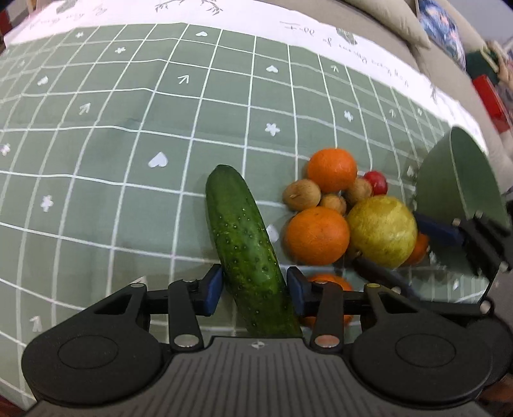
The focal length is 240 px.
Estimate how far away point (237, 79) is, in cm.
22.6
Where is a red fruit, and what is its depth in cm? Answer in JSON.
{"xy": [376, 178], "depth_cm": 21.0}
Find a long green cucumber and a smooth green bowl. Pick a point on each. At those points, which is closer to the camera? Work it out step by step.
Long green cucumber: at (253, 278), depth: about 13.2 cm
Smooth green bowl: at (457, 184), depth: about 16.3 cm
Compare the depths: 13.2 < 16.3
Closer: long green cucumber
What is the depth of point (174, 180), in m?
0.178
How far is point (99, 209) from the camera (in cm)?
15.4
